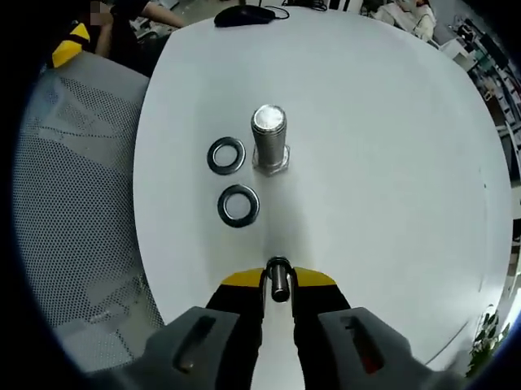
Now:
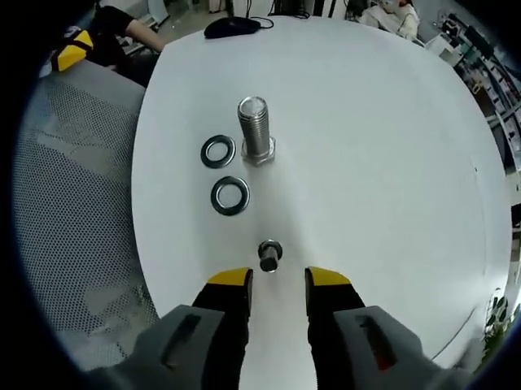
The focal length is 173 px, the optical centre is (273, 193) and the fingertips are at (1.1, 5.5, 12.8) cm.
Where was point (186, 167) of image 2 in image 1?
[192, 171]
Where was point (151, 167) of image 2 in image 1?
[153, 168]
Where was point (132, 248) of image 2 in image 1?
[132, 239]
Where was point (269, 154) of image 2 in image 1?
[283, 164]
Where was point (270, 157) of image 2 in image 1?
[284, 167]
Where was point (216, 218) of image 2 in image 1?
[223, 228]
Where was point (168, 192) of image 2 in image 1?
[172, 197]
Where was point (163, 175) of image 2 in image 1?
[166, 178]
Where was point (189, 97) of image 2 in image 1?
[196, 91]
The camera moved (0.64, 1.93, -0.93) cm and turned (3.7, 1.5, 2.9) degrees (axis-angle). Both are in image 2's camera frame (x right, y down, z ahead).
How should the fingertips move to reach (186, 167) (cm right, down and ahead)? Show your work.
In image 1: (192, 171)
Lens distortion: too large to triangulate
Estimated depth ~ 15.8 cm
Right of the camera ~ -8.8 cm
Down from the camera ~ -2.6 cm
Offset = (right, down, depth) - fingertips = (-8.8, -2.6, 15.8) - (1.1, 5.5, 12.8) = (-9.9, -8.1, 3.0) cm
Between the fingers? no
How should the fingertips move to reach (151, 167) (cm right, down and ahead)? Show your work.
In image 1: (153, 168)
Lens distortion: too large to triangulate
Estimated depth ~ 15.9 cm
Right of the camera ~ -14.0 cm
Down from the camera ~ -3.0 cm
Offset = (right, down, depth) - fingertips = (-14.0, -3.0, 15.9) - (1.1, 5.5, 12.8) = (-15.1, -8.5, 3.1) cm
Between the fingers? no
